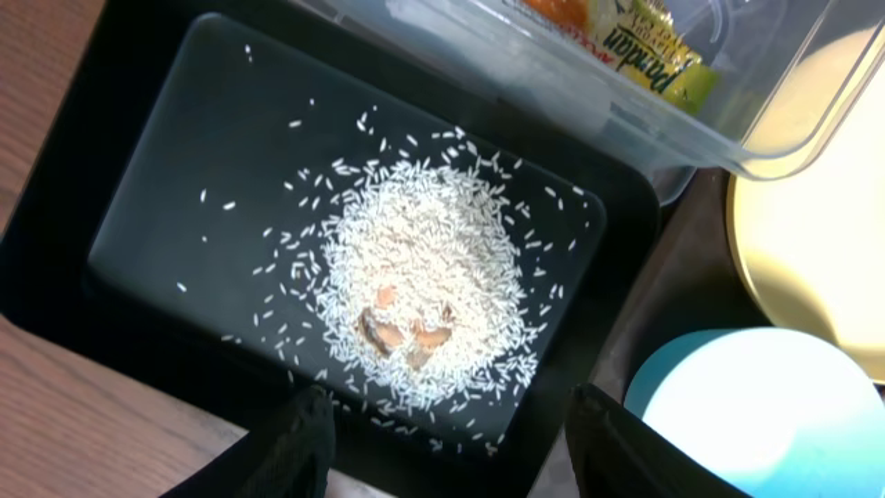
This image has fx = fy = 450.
required lateral move for the black tray at (60, 303): left
axial distance tip to the black tray at (60, 303) (m): 0.121
